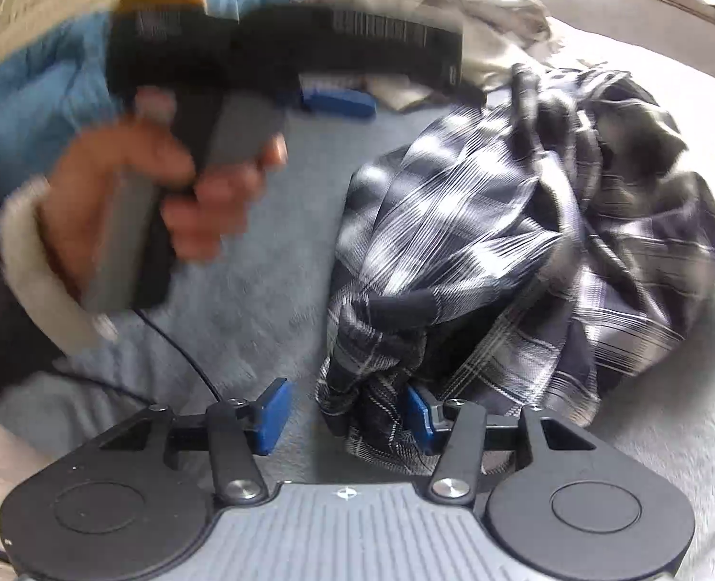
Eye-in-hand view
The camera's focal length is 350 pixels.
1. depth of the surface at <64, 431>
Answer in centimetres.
26.4cm
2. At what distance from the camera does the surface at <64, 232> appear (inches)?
4.8in
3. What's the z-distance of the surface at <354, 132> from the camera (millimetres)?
444mm
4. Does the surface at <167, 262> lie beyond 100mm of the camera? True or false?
True
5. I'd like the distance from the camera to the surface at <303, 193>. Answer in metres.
0.385m
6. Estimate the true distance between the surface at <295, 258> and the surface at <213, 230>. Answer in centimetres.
17.1cm
